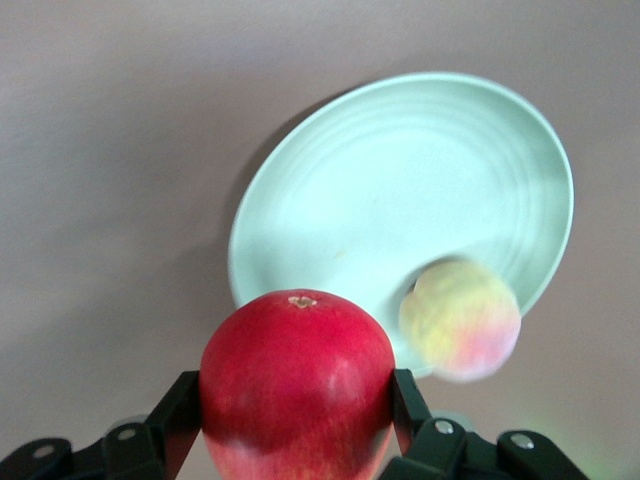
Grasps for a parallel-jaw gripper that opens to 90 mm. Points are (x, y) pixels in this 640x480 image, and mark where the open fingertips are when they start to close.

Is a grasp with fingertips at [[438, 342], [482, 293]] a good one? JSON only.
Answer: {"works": false, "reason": "too_narrow"}

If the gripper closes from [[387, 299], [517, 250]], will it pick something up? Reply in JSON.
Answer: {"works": false, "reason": "slips"}

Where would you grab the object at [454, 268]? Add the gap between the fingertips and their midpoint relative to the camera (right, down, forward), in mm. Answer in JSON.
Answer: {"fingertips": [[397, 338], [521, 299]], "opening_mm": 86, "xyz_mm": [91, 51, 257]}

